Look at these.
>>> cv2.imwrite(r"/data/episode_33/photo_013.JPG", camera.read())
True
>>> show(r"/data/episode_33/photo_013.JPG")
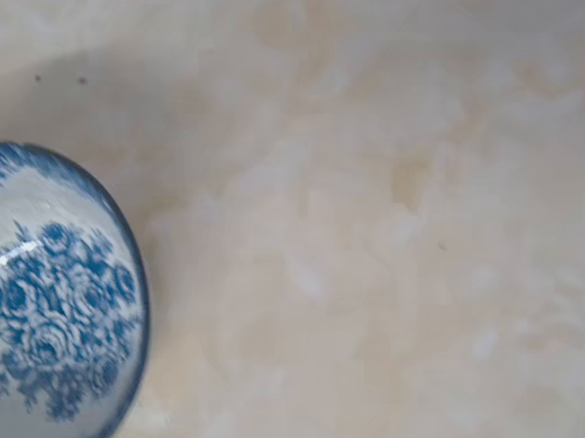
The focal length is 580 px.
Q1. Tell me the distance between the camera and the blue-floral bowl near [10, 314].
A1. Approximately 23.8 centimeters.

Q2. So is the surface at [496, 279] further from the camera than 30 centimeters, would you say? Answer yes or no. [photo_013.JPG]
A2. No.

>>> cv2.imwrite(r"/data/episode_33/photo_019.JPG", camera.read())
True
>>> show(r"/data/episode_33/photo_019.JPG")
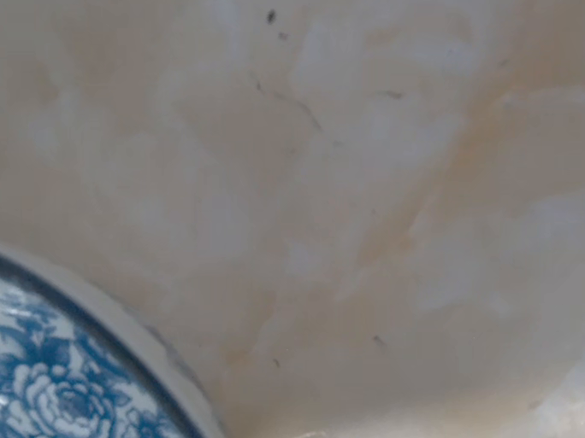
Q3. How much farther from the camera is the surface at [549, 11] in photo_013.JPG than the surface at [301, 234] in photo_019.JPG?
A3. 12.0 centimeters.

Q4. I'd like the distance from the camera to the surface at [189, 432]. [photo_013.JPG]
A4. Approximately 23.9 centimeters.

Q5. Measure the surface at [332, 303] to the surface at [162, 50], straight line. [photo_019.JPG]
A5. Approximately 5.7 centimeters.

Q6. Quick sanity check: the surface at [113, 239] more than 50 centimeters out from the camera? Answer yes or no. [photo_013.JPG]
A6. No.

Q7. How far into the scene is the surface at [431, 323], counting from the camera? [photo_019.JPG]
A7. Approximately 11.8 centimeters.

